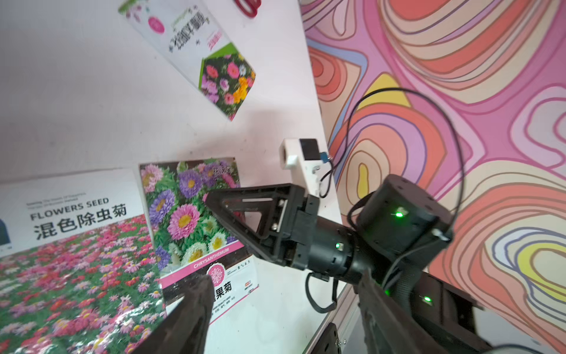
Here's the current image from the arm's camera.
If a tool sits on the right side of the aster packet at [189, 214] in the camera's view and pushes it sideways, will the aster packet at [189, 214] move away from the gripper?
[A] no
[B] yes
[B] yes
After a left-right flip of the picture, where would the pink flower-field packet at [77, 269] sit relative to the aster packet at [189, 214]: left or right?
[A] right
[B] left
[A] right
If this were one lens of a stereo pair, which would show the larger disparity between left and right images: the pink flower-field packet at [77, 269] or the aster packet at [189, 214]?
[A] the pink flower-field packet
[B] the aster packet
[A] the pink flower-field packet
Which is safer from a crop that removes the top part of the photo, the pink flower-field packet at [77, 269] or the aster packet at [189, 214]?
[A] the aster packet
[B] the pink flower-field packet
[B] the pink flower-field packet
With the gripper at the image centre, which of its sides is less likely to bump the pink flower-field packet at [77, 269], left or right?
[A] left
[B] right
[B] right
